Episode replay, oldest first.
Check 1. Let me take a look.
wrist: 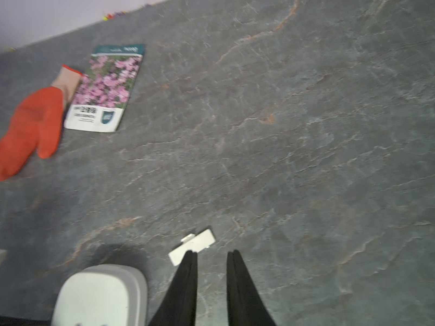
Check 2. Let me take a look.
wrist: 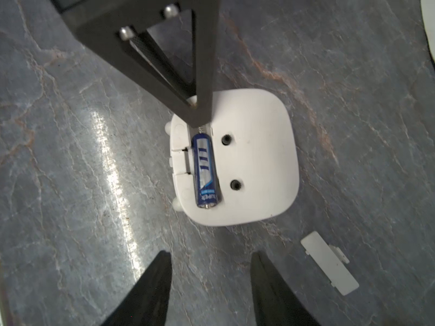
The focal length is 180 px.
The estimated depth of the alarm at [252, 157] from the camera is 127 mm.
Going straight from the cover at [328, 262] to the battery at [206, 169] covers 141 mm.
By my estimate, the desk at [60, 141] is 153 mm from the camera.
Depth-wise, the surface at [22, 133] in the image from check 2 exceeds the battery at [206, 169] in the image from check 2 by 29 mm.
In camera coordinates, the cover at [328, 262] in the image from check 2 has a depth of 169 mm.
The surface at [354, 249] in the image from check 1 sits 207 mm from the camera.
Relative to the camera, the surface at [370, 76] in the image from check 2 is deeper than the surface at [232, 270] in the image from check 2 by 28 mm.
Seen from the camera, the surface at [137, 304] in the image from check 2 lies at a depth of 61 mm.
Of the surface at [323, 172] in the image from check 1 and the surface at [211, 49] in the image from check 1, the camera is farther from the surface at [211, 49] in the image from check 1.
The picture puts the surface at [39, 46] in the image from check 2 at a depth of 156 mm.
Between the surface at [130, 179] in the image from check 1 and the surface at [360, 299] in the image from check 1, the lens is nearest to the surface at [360, 299] in the image from check 1.
